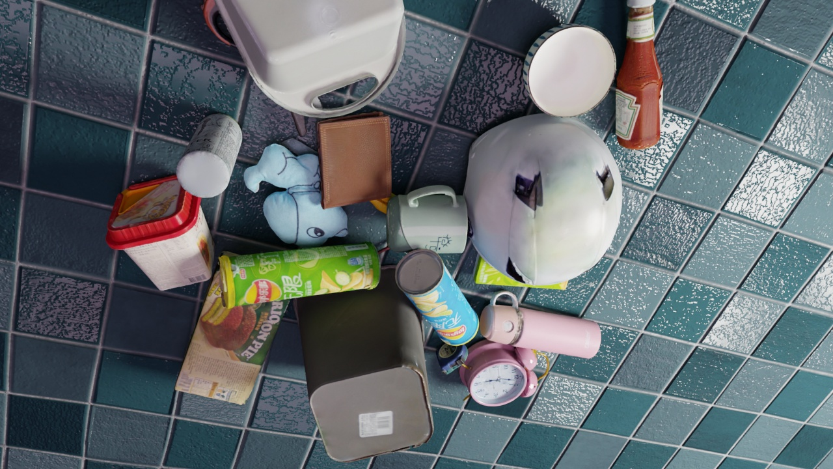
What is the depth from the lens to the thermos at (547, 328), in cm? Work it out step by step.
Opposite edges: (481, 311), (601, 341)
True span across the line of sight: about 20.6 cm
Span in pixels = sqrt((601 - 481)^2 + (341 - 311)^2) = 124 px
Focal length: about 600 px
Distance = focal length * true span / span in pixels = 600 * 20.6 / 124 = 99.7 cm
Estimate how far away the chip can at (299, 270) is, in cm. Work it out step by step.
Opposite edges: (221, 282), (380, 266)
True span across the line of sight: about 22.4 cm
Span in pixels = sqrt((380 - 221)^2 + (282 - 266)^2) = 160 px
Distance = focal length * true span / span in pixels = 600 * 22.4 / 160 = 84.0 cm
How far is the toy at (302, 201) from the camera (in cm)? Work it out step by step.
Opposite edges: (269, 145), (319, 246)
True span across the line of sight: about 15.7 cm
Span in pixels = sqrt((319 - 269)^2 + (246 - 145)^2) = 113 px
Distance = focal length * true span / span in pixels = 600 * 15.7 / 113 = 83.4 cm
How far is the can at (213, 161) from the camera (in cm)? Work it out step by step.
Opposite edges: (232, 117), (191, 194)
True span across the line of sight: about 10.7 cm
Span in pixels = sqrt((232 - 191)^2 + (194 - 117)^2) = 87 px
Distance = focal length * true span / span in pixels = 600 * 10.7 / 87 = 73.8 cm
